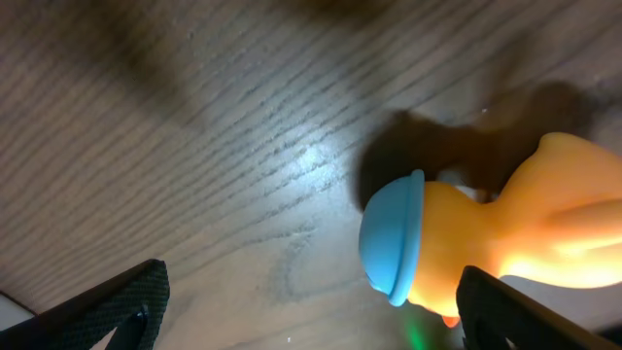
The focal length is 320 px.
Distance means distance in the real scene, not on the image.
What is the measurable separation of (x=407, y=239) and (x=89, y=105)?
0.411 feet

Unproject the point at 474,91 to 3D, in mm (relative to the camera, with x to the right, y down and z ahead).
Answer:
(62, -30, 117)

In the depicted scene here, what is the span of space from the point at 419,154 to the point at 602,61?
69 mm

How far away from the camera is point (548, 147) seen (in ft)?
0.389

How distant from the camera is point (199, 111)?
11.9 cm

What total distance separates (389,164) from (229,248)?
8.9cm

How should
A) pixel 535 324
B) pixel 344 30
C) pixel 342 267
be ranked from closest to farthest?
pixel 535 324 → pixel 344 30 → pixel 342 267

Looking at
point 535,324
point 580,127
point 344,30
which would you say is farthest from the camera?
point 580,127

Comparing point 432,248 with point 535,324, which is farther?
point 432,248

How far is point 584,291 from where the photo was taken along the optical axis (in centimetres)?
18.7

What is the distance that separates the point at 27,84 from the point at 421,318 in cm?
22.9

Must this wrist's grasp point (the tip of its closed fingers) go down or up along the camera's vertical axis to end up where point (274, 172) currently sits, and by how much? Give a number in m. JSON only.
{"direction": "up", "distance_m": 0.035}

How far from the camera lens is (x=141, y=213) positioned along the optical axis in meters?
0.147

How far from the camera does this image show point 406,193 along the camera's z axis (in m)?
0.115

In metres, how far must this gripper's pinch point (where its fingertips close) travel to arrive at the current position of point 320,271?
0.079

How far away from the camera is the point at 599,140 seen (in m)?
0.128

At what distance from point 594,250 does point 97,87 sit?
0.181 metres

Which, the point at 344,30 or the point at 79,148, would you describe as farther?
the point at 79,148

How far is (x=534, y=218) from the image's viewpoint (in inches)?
4.30

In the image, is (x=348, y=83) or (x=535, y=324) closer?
(x=535, y=324)

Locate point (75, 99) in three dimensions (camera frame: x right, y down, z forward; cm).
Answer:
(-8.6, -2.8, 11.6)

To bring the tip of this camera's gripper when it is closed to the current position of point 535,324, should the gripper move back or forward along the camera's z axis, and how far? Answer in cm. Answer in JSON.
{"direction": "back", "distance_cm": 3.2}

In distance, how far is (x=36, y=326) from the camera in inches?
2.23

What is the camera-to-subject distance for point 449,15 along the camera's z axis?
0.102m

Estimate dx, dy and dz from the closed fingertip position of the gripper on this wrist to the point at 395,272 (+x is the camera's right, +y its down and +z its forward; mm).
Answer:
(31, 0, 15)

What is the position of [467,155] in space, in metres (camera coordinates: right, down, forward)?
(0.067, -0.008, 0.132)

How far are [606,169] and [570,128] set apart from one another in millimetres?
26
